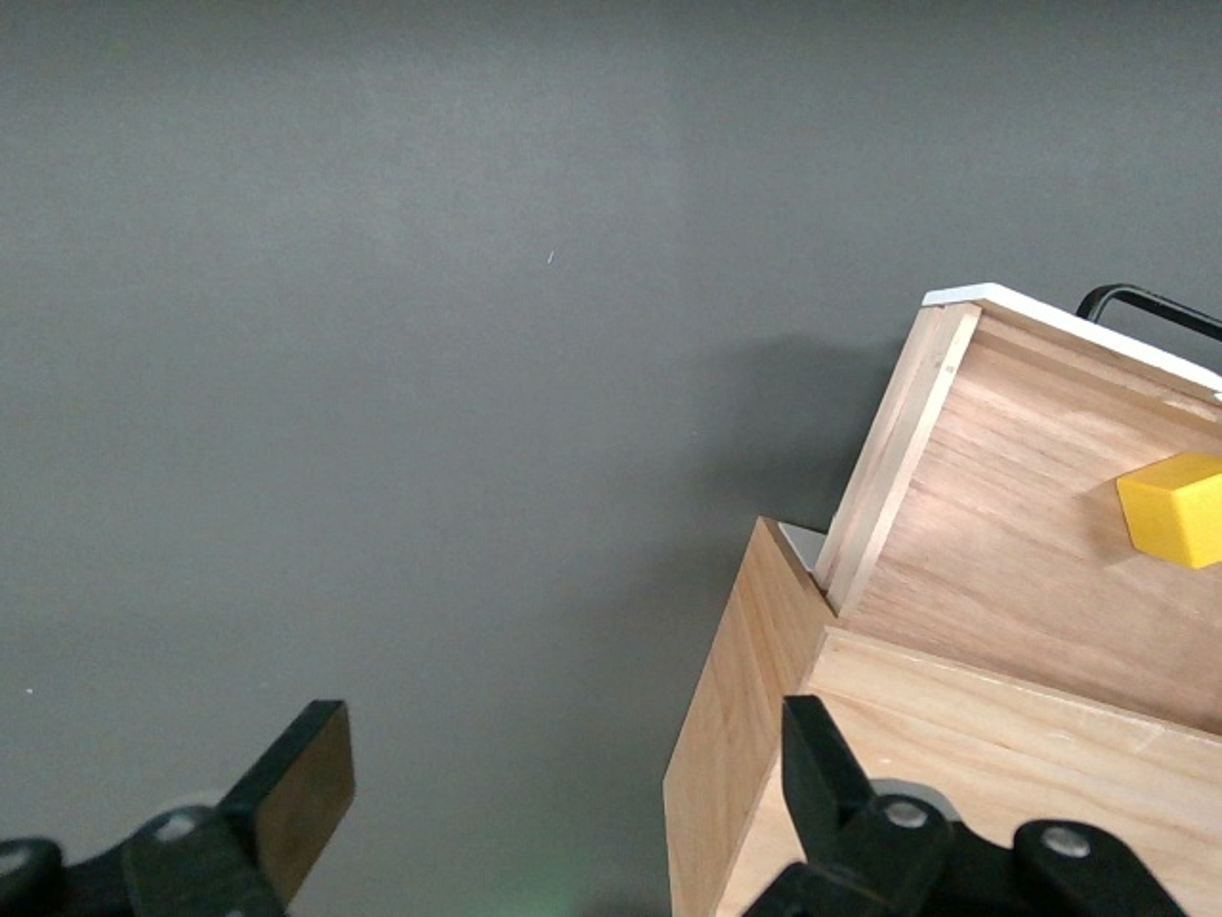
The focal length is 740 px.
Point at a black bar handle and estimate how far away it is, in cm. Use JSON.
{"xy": [1131, 295], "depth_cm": 41.3}
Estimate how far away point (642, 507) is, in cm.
58.9
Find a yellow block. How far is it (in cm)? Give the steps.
Pixel: (1173, 495)
Opposite edges: (1169, 459), (1169, 558)
Span in the image = 558 - 459 = 99 px
Real span ~ 6.0 cm
Depth = focal length * real span / span in the image = 740 * 6.0 / 99 = 44.8 cm
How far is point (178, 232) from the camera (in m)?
0.544
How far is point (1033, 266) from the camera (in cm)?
53.8
